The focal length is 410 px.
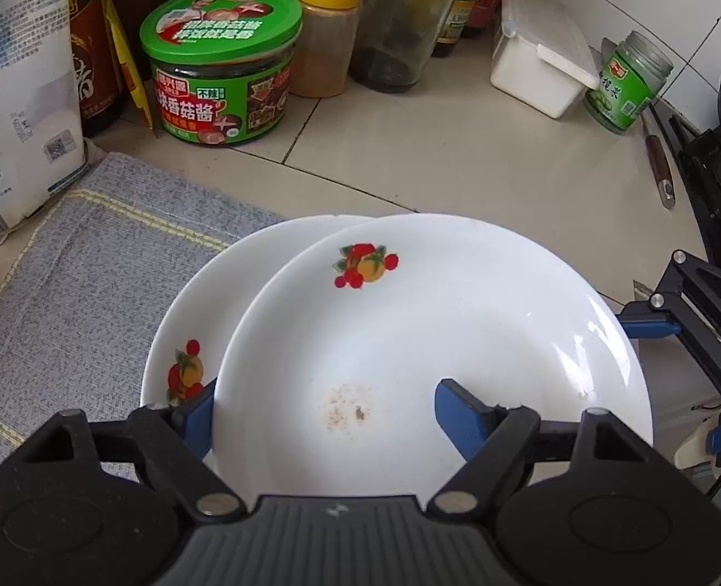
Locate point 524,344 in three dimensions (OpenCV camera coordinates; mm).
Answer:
(75, 23, 174)

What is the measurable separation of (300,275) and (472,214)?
164 millimetres

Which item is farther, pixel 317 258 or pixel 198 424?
pixel 317 258

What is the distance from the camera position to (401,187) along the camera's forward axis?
10.43 inches

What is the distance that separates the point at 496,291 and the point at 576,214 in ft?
0.627

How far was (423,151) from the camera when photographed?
28.8 centimetres

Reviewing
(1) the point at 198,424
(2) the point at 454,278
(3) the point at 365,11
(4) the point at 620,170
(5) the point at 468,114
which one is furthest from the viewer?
(4) the point at 620,170

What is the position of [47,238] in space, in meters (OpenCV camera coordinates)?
(-0.181, -0.031, 0.182)

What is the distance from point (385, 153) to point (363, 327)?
161 millimetres

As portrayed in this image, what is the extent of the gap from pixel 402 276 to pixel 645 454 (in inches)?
4.75

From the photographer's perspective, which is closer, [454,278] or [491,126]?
[454,278]

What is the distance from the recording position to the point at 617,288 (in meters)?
0.283

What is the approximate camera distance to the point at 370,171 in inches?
10.44

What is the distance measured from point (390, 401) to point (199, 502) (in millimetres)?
106

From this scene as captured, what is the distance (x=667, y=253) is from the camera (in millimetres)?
333

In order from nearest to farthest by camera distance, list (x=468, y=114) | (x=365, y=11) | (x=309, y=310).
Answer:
(x=309, y=310) → (x=365, y=11) → (x=468, y=114)

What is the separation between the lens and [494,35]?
413mm

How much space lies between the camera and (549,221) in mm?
292

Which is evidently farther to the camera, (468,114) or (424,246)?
(468,114)

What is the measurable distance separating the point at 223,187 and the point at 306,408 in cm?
15.2

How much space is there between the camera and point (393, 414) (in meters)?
0.155

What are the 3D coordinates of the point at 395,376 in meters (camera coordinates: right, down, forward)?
(0.014, 0.034, 0.161)

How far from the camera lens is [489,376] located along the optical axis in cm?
16.9
